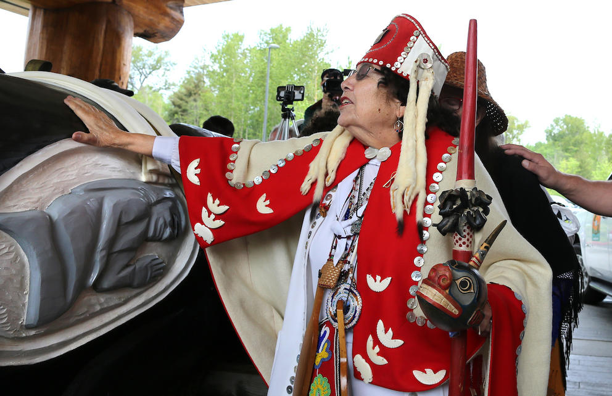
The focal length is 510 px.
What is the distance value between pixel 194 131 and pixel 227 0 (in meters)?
2.32

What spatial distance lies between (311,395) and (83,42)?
2759 mm

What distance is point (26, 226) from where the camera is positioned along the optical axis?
1.07 metres

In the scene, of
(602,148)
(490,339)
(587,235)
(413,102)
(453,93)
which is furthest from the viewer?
(602,148)

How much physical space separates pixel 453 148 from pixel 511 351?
21.9 inches

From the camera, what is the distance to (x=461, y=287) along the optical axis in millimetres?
920

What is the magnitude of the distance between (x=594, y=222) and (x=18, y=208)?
16.4 ft

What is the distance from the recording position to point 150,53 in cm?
3253

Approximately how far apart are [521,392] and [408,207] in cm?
56

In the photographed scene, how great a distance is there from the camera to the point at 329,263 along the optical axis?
4.80 feet

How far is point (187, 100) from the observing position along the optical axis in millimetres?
31203

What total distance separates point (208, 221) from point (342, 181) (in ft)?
1.40

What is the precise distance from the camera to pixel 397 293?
1.30 metres

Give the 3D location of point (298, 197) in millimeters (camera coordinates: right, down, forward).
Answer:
(-24, -1, 1558)

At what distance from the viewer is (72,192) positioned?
4.01 ft

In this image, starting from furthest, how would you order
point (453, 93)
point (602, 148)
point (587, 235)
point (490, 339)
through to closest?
point (602, 148) > point (587, 235) > point (453, 93) > point (490, 339)

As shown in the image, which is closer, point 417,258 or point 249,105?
point 417,258

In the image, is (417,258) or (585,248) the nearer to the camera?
(417,258)

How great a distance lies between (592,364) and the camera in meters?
3.43

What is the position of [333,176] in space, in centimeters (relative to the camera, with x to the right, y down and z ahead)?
(8, -7, 154)

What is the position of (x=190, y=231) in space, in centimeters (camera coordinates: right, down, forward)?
(-36, 10, 159)

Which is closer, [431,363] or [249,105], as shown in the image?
[431,363]

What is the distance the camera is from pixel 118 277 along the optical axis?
130 cm
